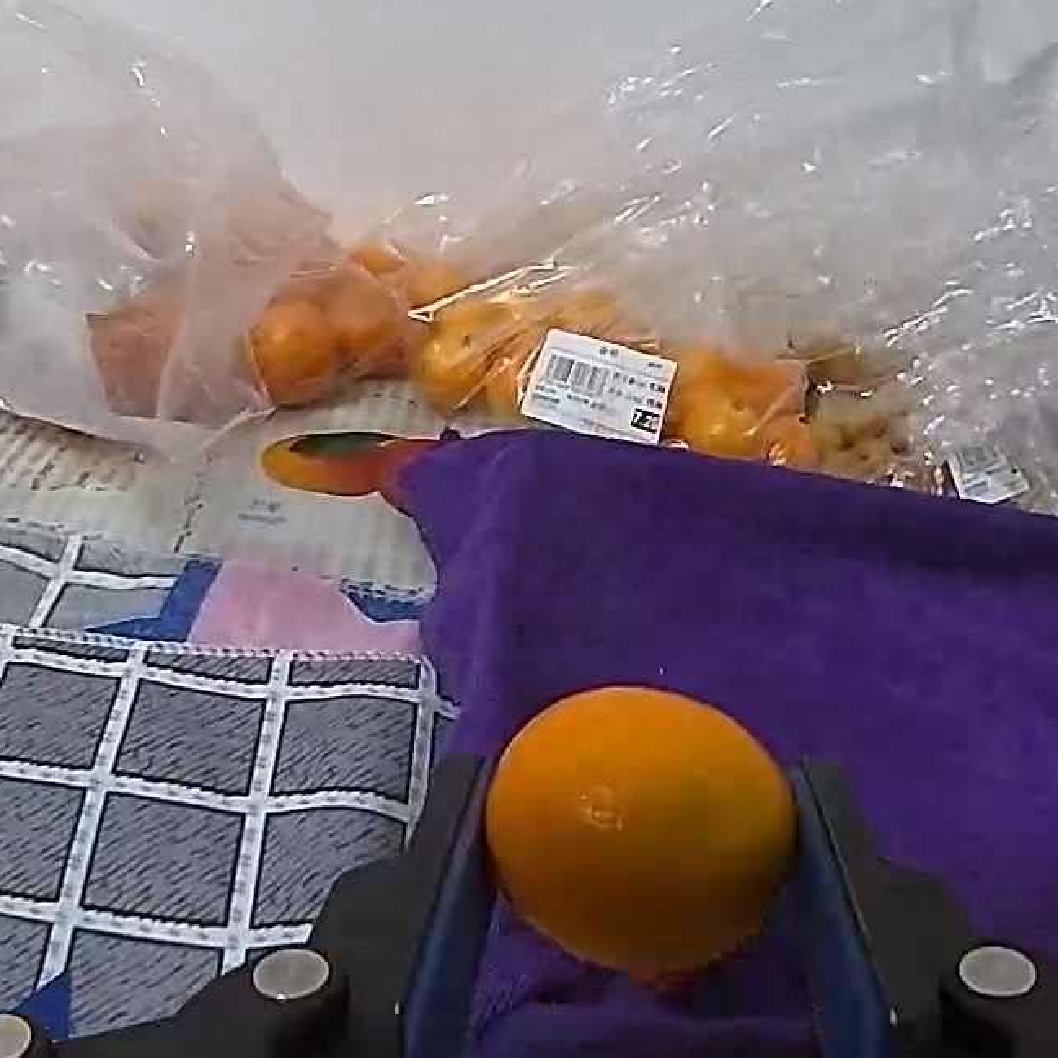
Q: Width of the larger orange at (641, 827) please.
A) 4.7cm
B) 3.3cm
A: B)
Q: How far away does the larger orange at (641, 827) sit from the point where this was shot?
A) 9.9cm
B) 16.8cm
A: A)
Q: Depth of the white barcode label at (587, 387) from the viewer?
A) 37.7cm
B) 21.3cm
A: A)
